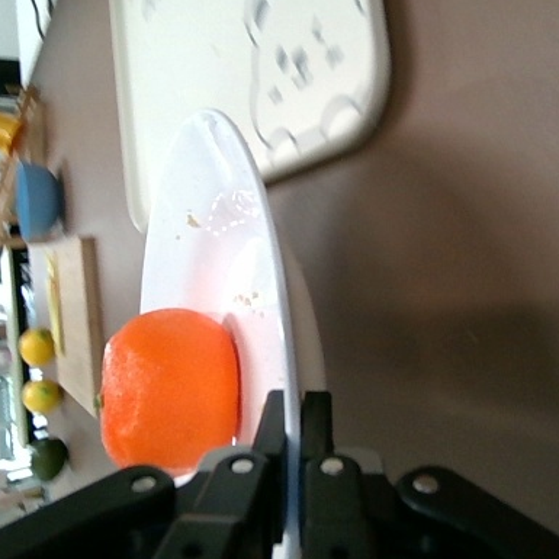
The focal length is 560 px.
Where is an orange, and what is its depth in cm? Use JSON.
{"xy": [170, 389], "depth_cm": 23.4}
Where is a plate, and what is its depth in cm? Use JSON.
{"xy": [227, 247], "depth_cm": 26.9}
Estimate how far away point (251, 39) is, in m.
0.318
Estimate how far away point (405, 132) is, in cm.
22.0
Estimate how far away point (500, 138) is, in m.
0.182
